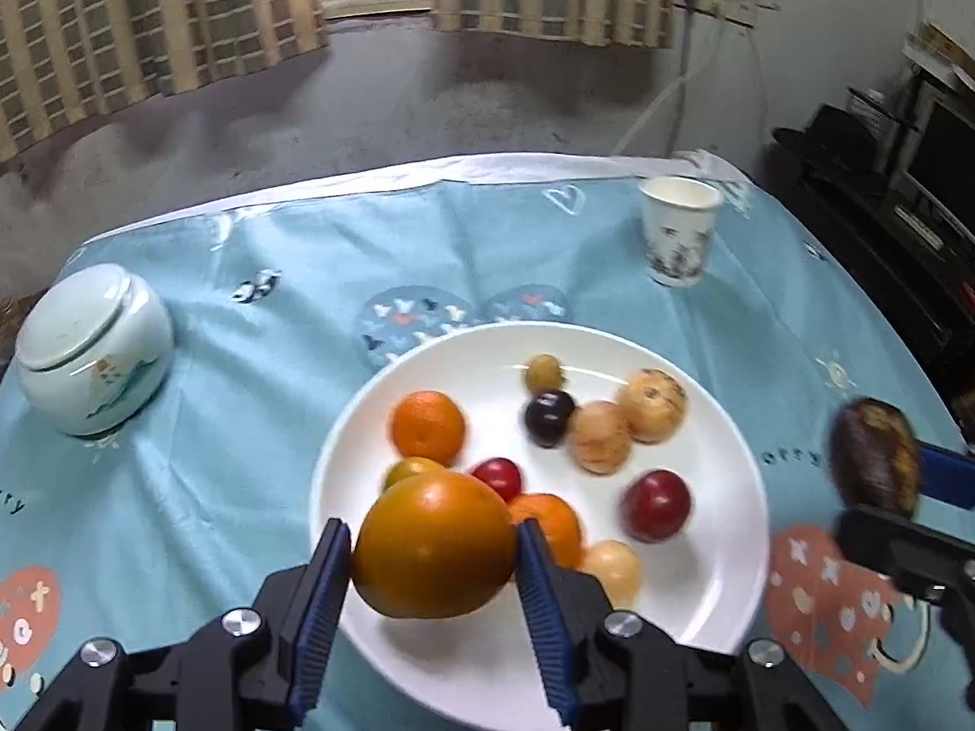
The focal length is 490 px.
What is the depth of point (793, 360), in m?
0.325
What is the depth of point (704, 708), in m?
0.060
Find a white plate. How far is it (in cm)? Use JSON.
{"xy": [472, 668], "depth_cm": 21.5}
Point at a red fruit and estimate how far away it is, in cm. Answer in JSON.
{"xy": [655, 509], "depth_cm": 23.0}
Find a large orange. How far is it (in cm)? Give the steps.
Position in the image: (436, 538)
Endpoints: (355, 544), (515, 544)
Apparent span = 515 − 355 = 160 px
True span ≈ 3.7 cm
Depth = focal length × true span / apparent span = 490 × 3.7 / 160 = 11.3 cm
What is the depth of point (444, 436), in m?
0.268
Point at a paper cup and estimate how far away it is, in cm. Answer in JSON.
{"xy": [681, 208], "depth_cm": 32.9}
